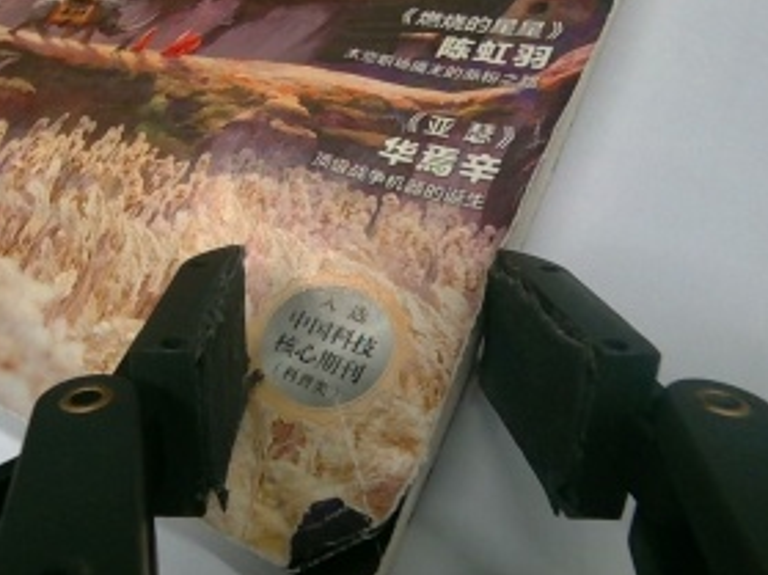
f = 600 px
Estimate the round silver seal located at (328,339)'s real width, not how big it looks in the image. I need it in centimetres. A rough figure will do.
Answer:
about 2 cm
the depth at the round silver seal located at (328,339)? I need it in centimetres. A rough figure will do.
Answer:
about 9 cm
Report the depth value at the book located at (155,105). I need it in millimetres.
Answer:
about 135 mm
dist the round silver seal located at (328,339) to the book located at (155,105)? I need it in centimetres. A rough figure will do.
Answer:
about 7 cm
